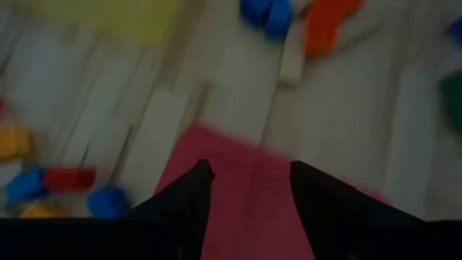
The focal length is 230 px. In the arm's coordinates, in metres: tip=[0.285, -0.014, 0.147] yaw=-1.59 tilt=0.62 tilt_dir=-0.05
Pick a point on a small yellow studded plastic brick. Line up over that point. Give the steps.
Small yellow studded plastic brick: pixel (15, 136)
Where the gripper would land: (239, 186)
Error right in the image ≈ -0.240 m
Error up in the image ≈ 0.050 m
Image right, in the arm's axes = (cos(yaw), sin(yaw)) = (cos(-1.59), sin(-1.59)) = (-0.019, -1.000)
Image up, in the arm's axes = (-sin(yaw), cos(yaw)) = (1.000, -0.019)
Move = error right × image right + error up × image up = -0.240 × (-0.019, -1.000) + 0.050 × (1.000, -0.019) = (0.055, 0.239) m
Target = tip + move = (0.285, -0.014) + (0.055, 0.239) = (0.340, 0.225) m
Length of the move = √(0.055² + 0.239²) = 0.245 m
Lined up before the move (within 0.02 m)? 0.245 ≥ 0.02, so no
